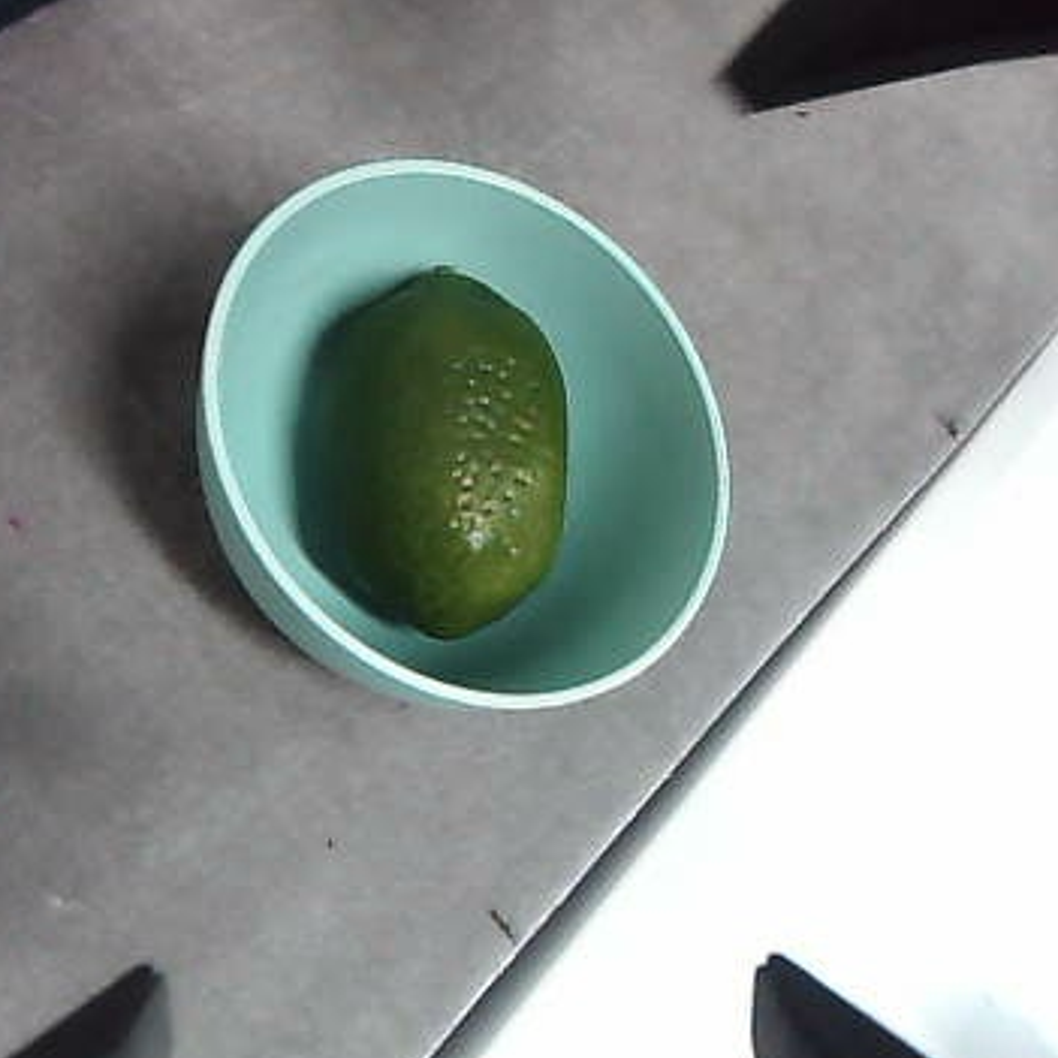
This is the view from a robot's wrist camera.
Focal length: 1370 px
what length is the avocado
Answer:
approximately 0.081 m
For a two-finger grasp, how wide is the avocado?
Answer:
approximately 0.048 m
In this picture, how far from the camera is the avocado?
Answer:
approximately 0.284 m
